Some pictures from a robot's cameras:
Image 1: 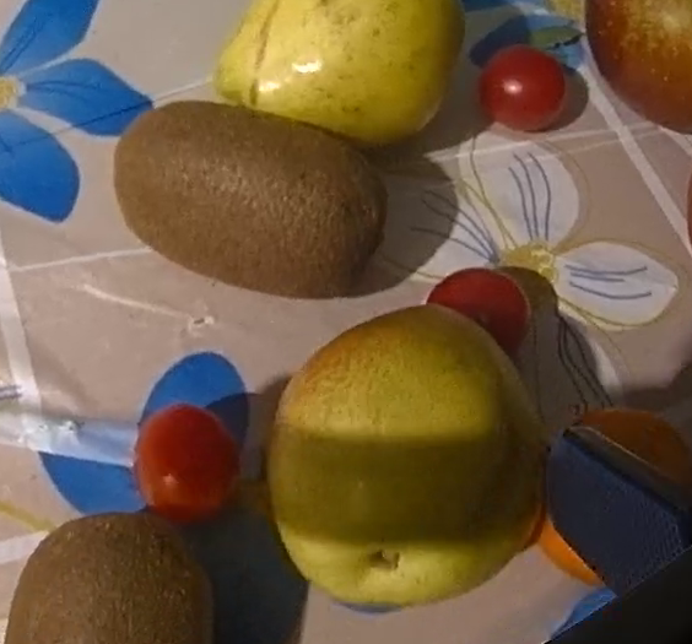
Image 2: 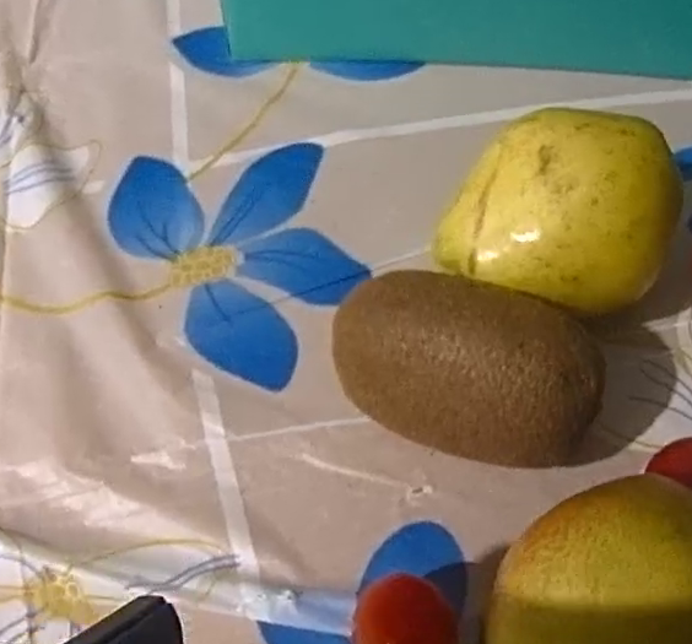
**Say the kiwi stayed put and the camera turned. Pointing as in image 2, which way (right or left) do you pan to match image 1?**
right

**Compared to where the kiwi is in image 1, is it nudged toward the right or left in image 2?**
right

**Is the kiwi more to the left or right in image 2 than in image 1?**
right

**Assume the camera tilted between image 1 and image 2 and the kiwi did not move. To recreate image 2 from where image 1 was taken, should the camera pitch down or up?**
up

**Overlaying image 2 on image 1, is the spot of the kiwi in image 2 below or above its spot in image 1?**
below

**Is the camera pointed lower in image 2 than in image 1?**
no

